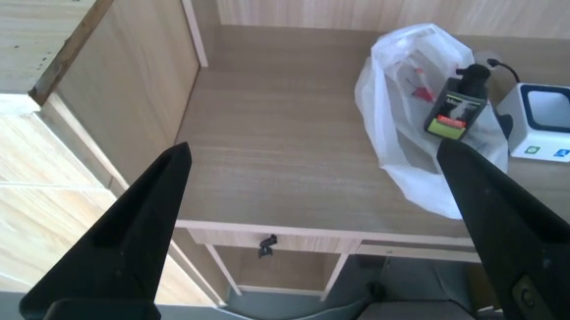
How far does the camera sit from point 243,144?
0.54m

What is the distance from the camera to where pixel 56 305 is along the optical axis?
6.3 centimetres

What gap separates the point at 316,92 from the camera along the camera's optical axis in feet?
1.99

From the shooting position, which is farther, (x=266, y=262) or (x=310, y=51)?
(x=266, y=262)

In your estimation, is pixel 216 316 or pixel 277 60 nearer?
pixel 277 60

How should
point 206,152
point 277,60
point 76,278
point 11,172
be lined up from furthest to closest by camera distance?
1. point 277,60
2. point 206,152
3. point 11,172
4. point 76,278

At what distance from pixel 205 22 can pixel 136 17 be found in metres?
0.24

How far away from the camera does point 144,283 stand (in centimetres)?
9.0

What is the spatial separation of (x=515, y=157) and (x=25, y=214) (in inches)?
29.00

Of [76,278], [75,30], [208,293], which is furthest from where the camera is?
[208,293]

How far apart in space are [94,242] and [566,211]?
2.012 feet

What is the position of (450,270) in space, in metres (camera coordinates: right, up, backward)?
(0.565, -0.377, -1.105)

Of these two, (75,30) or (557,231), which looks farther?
(75,30)

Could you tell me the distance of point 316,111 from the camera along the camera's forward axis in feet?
1.90

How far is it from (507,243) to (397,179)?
36.1 cm

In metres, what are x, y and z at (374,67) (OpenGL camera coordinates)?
(0.137, 0.141, -0.499)

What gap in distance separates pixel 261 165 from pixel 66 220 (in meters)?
0.28

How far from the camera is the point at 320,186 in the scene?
1.609 feet

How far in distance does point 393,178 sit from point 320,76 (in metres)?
0.27

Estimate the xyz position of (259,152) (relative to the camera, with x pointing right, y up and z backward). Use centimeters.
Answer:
(-4.0, 1.1, -52.6)

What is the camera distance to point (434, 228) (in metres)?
0.45

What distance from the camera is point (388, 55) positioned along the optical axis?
21.97 inches

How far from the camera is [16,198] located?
39.5cm
